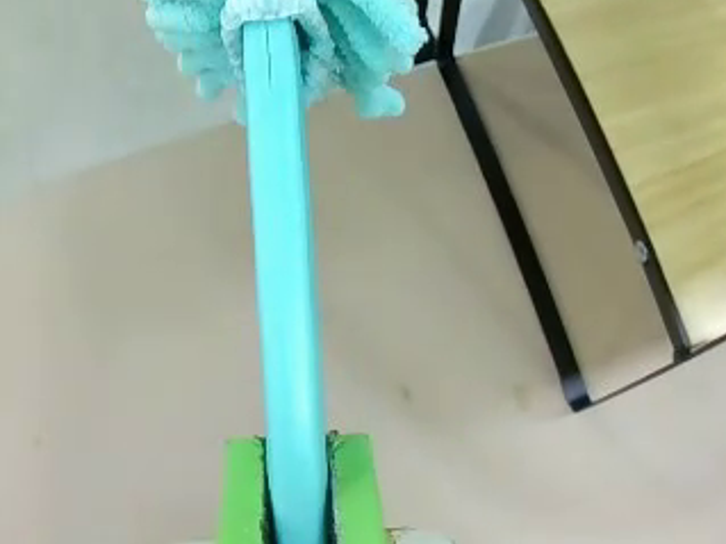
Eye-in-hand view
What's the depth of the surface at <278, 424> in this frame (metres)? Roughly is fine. 0.13
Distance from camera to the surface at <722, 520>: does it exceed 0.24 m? yes
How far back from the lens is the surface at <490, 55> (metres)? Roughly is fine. 0.46
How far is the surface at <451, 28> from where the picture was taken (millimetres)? 421
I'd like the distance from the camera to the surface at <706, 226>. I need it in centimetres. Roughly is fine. 26
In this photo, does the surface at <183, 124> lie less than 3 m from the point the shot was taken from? yes
